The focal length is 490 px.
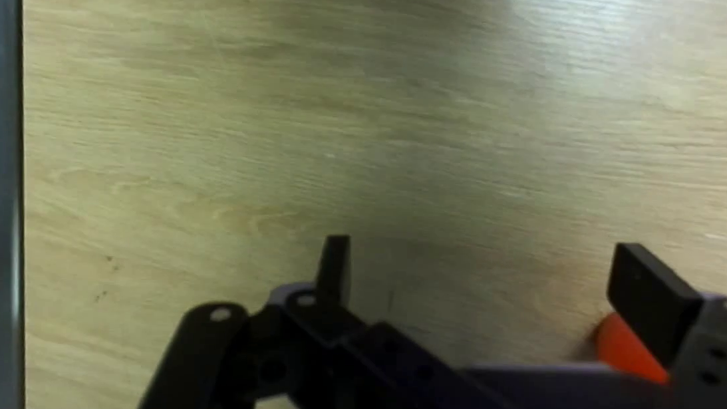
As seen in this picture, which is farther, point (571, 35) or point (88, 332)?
point (88, 332)

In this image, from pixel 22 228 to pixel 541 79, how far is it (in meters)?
0.391

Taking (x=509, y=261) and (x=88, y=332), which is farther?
(x=88, y=332)

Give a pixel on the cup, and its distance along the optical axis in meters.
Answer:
(621,344), 0.274 meters

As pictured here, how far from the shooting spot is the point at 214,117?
1.078 ft

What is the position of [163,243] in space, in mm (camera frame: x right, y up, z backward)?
(-144, -28, -357)

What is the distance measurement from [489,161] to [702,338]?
211mm

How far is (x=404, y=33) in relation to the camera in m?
0.293

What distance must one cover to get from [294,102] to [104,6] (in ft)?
0.461

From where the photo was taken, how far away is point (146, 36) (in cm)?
32.6

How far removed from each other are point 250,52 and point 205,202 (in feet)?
0.350

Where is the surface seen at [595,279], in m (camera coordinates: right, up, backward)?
(0.146, -0.047, -0.301)

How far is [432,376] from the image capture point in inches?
3.30

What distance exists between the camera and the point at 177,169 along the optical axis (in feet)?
1.124

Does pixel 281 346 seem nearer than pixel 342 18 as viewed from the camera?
Yes

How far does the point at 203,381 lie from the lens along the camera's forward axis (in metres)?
0.089

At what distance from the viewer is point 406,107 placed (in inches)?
11.88

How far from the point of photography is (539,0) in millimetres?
274
